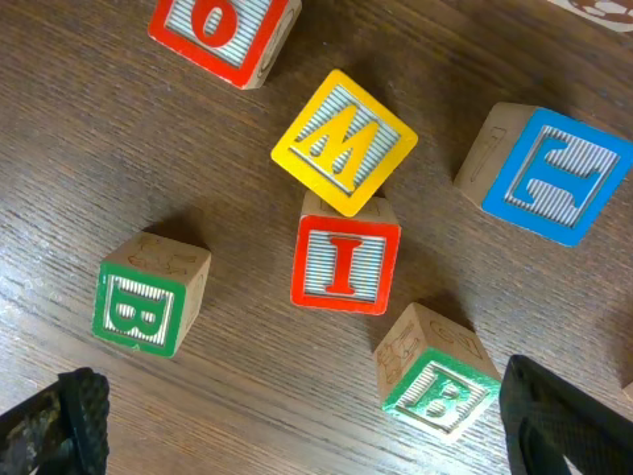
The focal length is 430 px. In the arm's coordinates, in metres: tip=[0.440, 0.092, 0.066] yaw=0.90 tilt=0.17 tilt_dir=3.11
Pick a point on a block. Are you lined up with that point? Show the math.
Block: pixel (546, 166)
Going straight down, the gripper lands at: (301, 304)
Error right in the image ~ 0.065 m
Error up in the image ~ 0.045 m
Image right, in the arm's axes = (cos(yaw), sin(yaw)) = (cos(0.90), sin(0.90)) = (0.622, 0.783)
Image up, in the arm's axes = (-sin(yaw), cos(yaw)) = (-0.783, 0.622)
Move = error right * image right + error up * image up = 0.065 * (0.622, 0.783) + 0.045 * (-0.783, 0.622) = (0.005, 0.079) m
New position = tip + move = (0.440, 0.092) + (0.005, 0.079) = (0.445, 0.171) m
Length of the move = sqrt(0.005**2 + 0.079**2) = 0.079 m
Lined up (within 0.02 m)? 0.079 >= 0.02, so no
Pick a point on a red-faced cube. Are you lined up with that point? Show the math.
Red-faced cube: pixel (347, 246)
Going straight down, the gripper lands at: (301, 304)
Error right in the image ~ 0.014 m
Error up in the image ~ 0.020 m
Image right, in the arm's axes = (cos(yaw), sin(yaw)) = (cos(0.90), sin(0.90)) = (0.622, 0.783)
Image up, in the arm's axes = (-sin(yaw), cos(yaw)) = (-0.783, 0.622)
Move = error right * image right + error up * image up = 0.014 * (0.622, 0.783) + 0.020 * (-0.783, 0.622) = (-0.007, 0.023) m
New position = tip + move = (0.440, 0.092) + (-0.007, 0.023) = (0.433, 0.115) m
Length of the move = sqrt((-0.007)**2 + 0.023**2) = 0.024 m
Lined up (within 0.02 m)? 0.024 >= 0.02, so no
